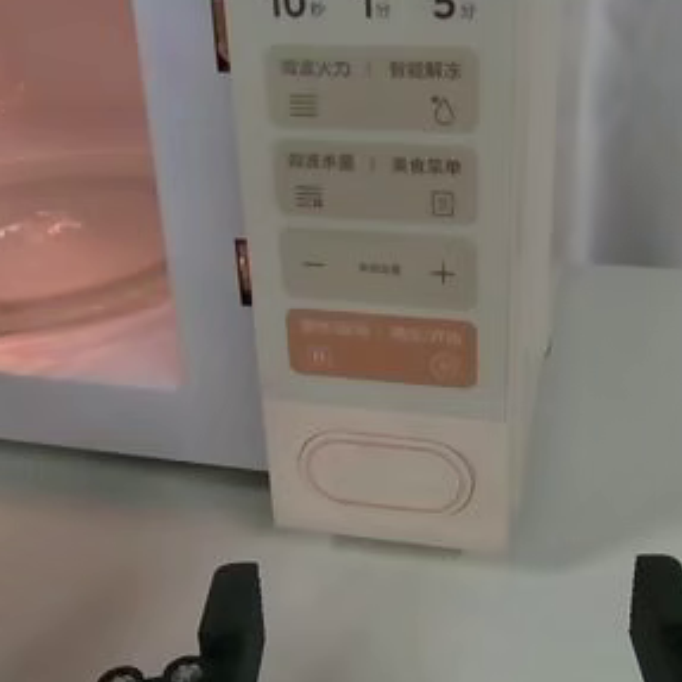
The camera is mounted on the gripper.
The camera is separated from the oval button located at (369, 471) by 30.7 centimeters.
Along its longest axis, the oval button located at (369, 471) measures 5.7 centimeters.
